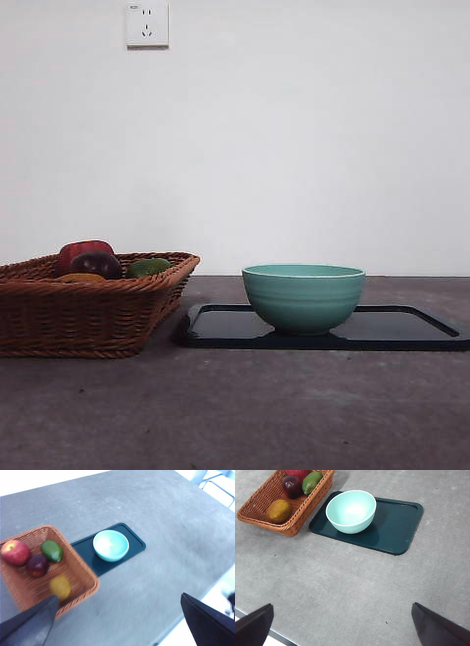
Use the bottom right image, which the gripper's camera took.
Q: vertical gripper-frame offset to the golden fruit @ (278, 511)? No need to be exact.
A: Up 0.02 m
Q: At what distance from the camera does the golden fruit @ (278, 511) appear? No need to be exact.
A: 0.49 m
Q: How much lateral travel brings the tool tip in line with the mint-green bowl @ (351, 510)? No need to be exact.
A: Right 0.02 m
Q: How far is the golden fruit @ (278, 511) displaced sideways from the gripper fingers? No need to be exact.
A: Left 0.17 m
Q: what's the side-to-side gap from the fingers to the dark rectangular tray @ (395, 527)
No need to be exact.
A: Right 0.13 m
